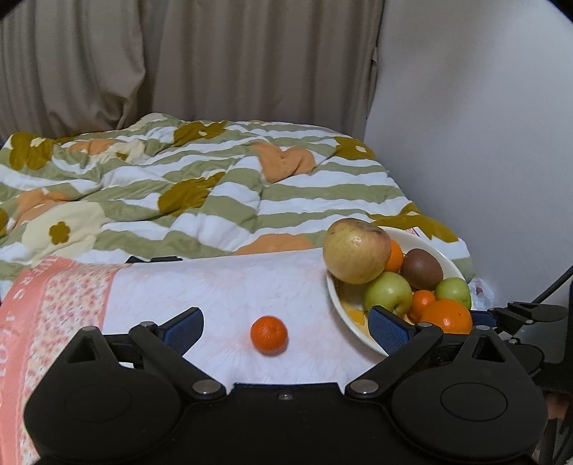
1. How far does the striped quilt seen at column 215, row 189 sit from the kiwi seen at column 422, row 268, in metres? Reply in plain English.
They're about 0.542m apart.
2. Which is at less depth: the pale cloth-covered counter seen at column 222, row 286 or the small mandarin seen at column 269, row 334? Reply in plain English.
The small mandarin is the nearer one.
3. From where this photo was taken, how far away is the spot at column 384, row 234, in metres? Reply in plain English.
The spot at column 384, row 234 sits about 0.265m away.
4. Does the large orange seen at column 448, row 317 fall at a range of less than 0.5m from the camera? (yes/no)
yes
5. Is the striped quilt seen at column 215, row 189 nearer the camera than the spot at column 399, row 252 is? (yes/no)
no
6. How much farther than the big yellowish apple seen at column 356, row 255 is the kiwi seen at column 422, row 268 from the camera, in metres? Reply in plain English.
The kiwi seen at column 422, row 268 is 0.057m farther back.
